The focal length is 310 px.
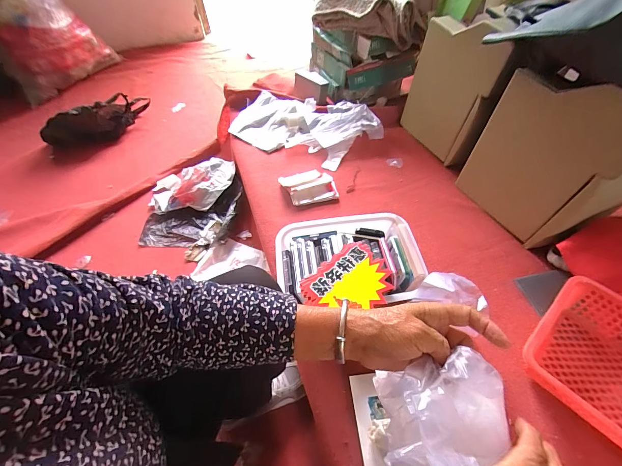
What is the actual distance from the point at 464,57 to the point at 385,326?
0.798m

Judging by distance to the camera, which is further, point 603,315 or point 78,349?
point 603,315

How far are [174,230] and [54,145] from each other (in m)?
0.723

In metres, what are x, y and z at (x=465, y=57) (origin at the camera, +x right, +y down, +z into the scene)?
(0.392, -0.445, 0.778)

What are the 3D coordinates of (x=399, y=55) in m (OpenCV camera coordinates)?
(0.311, -0.622, 1.076)

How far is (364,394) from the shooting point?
524 millimetres

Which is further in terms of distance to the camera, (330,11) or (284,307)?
(330,11)

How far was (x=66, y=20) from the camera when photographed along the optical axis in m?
1.480

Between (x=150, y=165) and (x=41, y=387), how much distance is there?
1190 mm

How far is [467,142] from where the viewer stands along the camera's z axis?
831mm

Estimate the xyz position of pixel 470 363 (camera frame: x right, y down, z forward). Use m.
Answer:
(0.140, 0.115, 0.272)

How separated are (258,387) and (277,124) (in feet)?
2.628

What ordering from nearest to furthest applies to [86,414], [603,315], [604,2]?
[86,414]
[604,2]
[603,315]

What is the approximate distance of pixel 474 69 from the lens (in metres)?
0.772

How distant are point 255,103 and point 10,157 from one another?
40.40 inches

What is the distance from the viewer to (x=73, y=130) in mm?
1246

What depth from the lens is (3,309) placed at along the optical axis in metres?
0.174

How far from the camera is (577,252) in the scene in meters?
0.608

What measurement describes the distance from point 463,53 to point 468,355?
2.602 feet

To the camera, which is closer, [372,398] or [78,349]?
[78,349]

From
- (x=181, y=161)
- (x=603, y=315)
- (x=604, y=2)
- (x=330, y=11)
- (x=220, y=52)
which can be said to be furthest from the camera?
(x=220, y=52)

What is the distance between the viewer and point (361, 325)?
290 mm

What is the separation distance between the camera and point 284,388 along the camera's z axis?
661 mm
